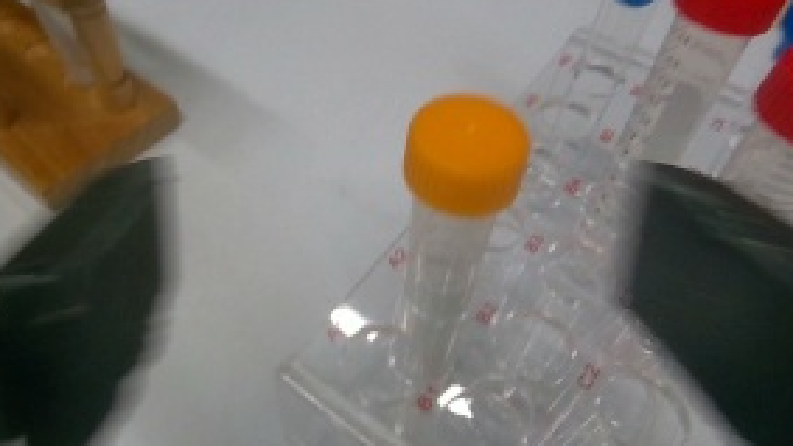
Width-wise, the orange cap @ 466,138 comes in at 20 millimetres.
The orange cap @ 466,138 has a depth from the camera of 103 millimetres.
